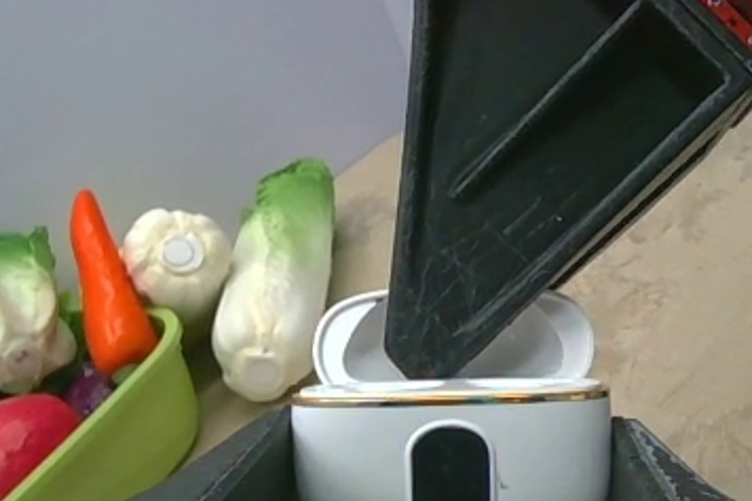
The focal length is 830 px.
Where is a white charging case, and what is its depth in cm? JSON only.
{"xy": [474, 474], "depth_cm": 12.9}
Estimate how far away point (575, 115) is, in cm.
15.1
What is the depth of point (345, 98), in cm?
90.9
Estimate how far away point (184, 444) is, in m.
0.534
